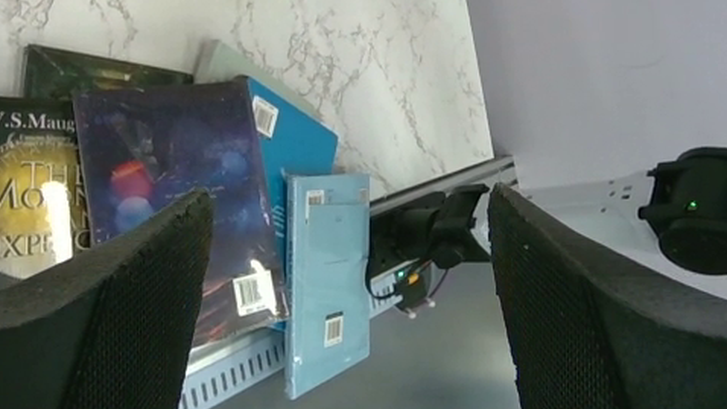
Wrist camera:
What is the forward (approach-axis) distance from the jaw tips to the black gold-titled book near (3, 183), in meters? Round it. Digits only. 0.16
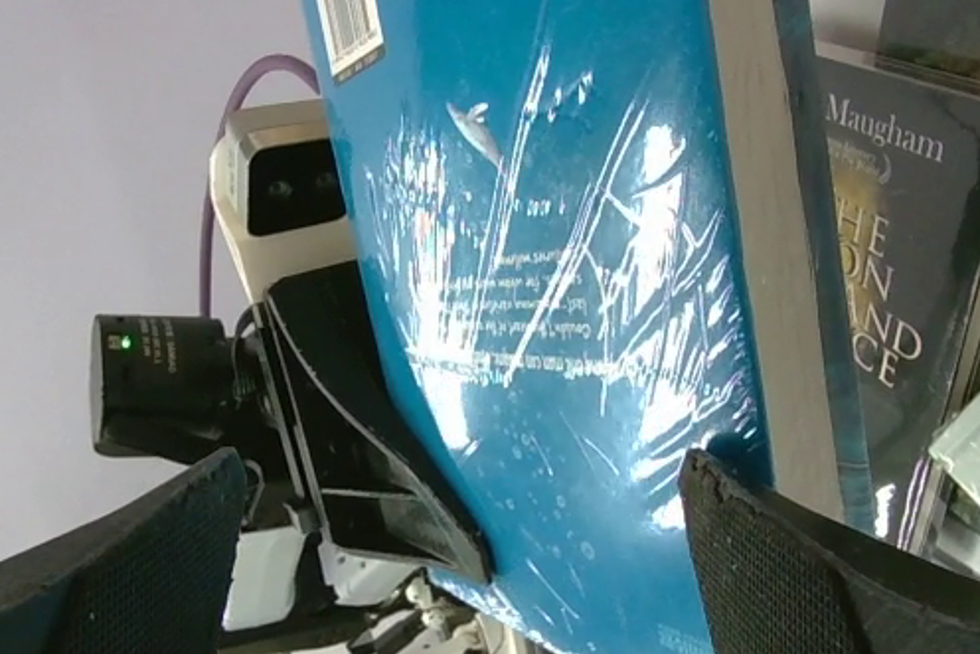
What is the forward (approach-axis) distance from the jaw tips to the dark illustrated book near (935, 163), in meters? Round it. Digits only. 0.15
